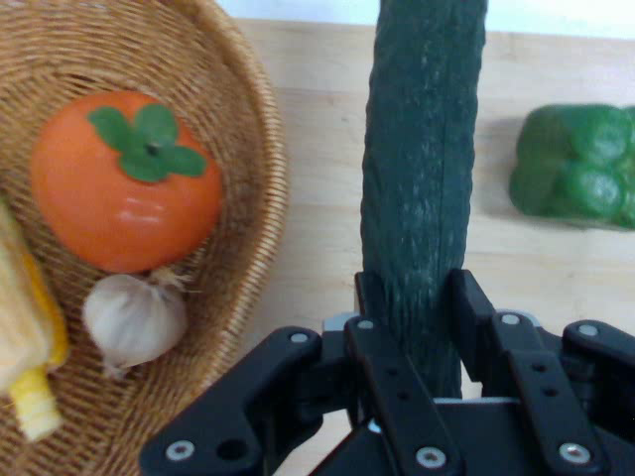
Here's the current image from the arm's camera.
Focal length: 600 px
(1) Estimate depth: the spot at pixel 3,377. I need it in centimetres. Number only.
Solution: 27.7
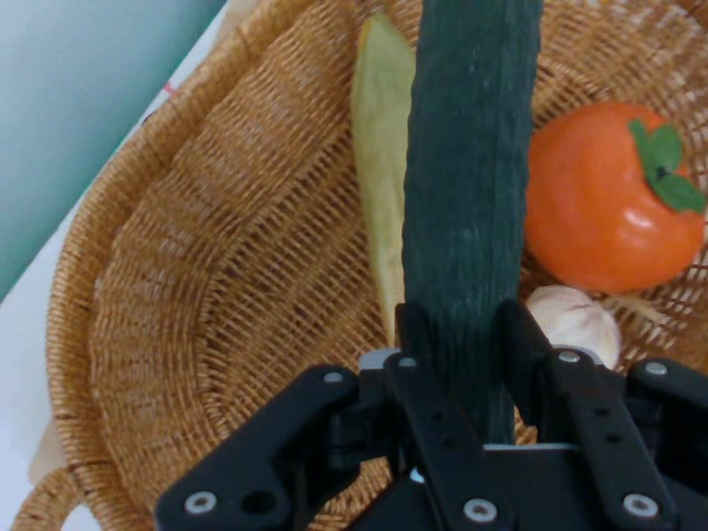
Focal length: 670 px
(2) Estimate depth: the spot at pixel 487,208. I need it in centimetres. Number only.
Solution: 18.1
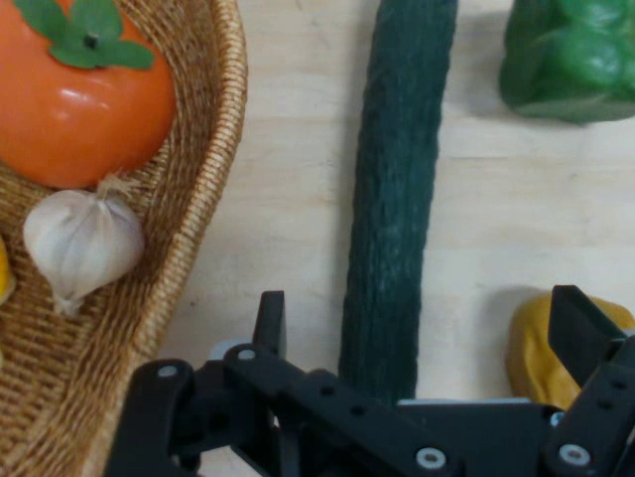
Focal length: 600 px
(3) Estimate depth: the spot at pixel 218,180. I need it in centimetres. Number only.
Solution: 23.4
